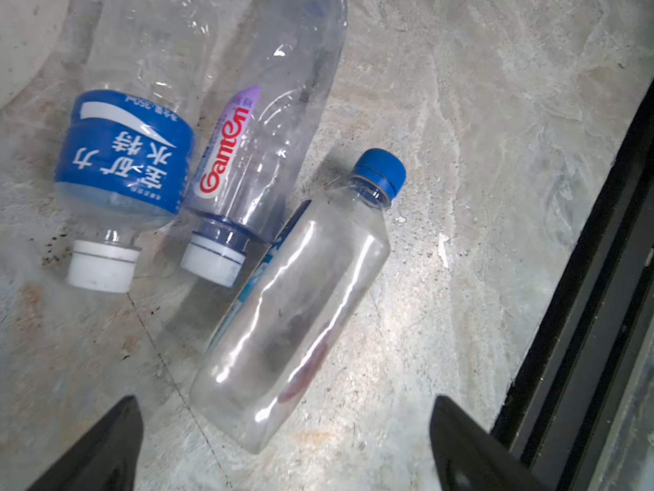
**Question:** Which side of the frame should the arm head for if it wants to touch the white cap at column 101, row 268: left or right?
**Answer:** Left.

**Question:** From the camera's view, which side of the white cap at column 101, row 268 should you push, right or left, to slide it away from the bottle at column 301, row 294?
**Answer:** Right.

